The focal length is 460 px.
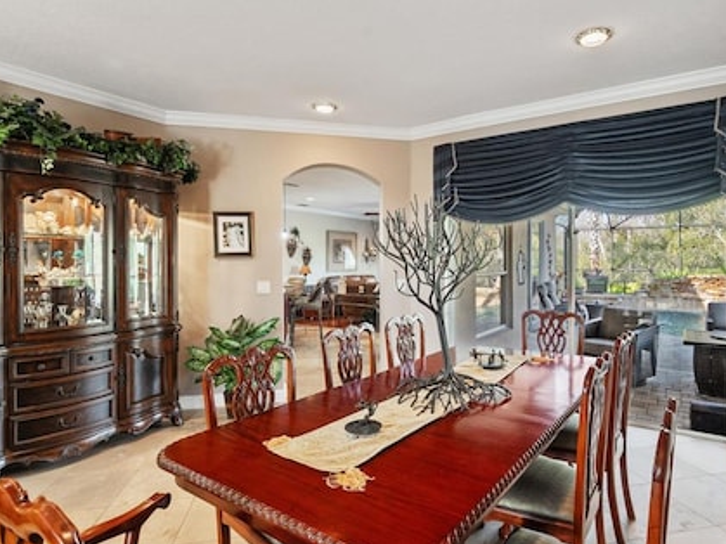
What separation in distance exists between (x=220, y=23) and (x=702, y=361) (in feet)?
13.1

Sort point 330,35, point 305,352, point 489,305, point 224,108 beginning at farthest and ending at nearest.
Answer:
point 305,352, point 489,305, point 224,108, point 330,35

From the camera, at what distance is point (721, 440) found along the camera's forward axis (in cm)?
309

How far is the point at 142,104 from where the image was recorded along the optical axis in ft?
12.6

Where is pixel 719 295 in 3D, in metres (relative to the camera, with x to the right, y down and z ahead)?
(2.72, 0.18, 3.26)

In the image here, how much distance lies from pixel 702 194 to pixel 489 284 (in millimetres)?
2191

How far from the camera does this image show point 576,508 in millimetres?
1568

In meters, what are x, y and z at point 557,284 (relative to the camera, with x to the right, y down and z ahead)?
(1.77, 0.11, 4.00)

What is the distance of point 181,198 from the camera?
13.4 feet

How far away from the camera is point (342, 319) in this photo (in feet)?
31.4

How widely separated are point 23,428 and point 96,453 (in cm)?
56

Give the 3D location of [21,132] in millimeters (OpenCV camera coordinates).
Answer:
(-2020, -842, 2890)

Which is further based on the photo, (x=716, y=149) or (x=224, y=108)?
(x=224, y=108)

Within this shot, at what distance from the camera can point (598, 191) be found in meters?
3.34

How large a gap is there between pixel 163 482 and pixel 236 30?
8.92ft

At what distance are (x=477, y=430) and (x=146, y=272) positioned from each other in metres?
2.94

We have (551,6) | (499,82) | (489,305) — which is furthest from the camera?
(489,305)

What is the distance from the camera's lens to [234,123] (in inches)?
163

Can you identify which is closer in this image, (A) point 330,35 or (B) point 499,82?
(A) point 330,35

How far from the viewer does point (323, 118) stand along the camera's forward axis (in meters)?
4.13

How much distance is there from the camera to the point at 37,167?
302cm

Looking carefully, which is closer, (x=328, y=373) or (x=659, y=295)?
(x=328, y=373)

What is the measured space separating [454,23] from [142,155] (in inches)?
95.6
